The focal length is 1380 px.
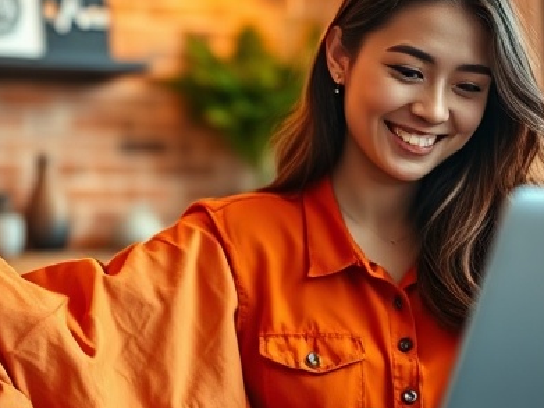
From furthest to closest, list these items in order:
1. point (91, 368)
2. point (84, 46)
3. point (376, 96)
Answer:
point (84, 46), point (376, 96), point (91, 368)

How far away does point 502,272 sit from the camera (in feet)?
2.99

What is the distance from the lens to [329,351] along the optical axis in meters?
1.55

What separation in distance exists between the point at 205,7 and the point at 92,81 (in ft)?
1.57

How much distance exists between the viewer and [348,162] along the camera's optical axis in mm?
1760

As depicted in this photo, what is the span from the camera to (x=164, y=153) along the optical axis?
15.0 feet

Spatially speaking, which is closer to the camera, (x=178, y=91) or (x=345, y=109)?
(x=345, y=109)

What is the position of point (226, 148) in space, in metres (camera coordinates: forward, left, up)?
(4.66, 0.15, 0.19)

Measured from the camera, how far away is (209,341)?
59.1 inches

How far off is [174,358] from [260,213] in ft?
0.90

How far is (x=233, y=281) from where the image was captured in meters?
1.56

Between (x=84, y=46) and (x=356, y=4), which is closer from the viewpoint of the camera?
(x=356, y=4)

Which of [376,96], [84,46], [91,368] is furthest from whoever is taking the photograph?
[84,46]

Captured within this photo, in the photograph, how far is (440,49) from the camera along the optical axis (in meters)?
1.65

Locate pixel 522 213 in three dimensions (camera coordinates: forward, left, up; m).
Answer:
(0.89, -0.16, -0.01)

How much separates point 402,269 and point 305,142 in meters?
0.22

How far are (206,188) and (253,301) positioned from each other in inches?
121

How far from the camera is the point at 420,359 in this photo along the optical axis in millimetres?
1604

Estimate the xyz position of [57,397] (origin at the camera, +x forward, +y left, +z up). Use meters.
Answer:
(1.36, 0.21, -0.19)

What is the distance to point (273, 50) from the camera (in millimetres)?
4733

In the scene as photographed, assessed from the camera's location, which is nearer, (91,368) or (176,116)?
(91,368)

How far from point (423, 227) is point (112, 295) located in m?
0.45

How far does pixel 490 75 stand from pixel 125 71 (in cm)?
282
